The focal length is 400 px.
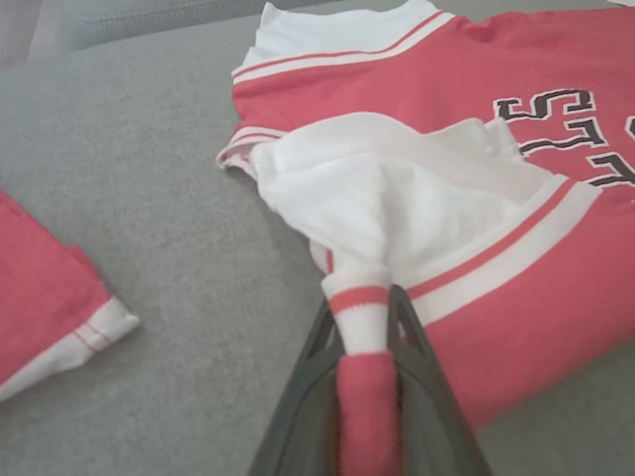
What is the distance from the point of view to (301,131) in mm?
168

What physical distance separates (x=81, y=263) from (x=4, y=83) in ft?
0.777

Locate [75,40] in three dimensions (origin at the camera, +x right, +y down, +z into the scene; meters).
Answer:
(-0.284, -0.233, 0.506)

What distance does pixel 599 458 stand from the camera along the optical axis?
0.393 feet

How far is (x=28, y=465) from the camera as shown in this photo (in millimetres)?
131

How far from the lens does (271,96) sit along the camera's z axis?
0.238 metres

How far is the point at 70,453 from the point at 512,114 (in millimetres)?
249

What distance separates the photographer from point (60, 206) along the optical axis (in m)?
0.201

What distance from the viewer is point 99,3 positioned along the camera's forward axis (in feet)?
1.648

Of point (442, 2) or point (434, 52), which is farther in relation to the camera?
point (442, 2)

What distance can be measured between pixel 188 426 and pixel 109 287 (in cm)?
6.8

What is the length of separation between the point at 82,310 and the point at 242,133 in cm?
11.2

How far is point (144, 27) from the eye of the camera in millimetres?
497

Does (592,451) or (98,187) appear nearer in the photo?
(592,451)

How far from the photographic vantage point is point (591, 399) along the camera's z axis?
13.0 cm

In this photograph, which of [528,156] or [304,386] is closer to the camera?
[304,386]

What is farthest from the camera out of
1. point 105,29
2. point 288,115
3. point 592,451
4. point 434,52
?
point 105,29

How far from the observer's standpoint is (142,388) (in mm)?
143

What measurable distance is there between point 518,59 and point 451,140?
0.129 metres

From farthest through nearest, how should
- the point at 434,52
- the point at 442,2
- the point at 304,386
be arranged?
the point at 442,2 > the point at 434,52 > the point at 304,386

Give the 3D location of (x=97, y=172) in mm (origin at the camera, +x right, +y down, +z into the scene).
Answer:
(-110, -33, 215)

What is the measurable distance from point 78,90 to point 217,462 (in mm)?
257

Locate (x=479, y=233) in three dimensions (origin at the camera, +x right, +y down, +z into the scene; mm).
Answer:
(58, -2, 136)
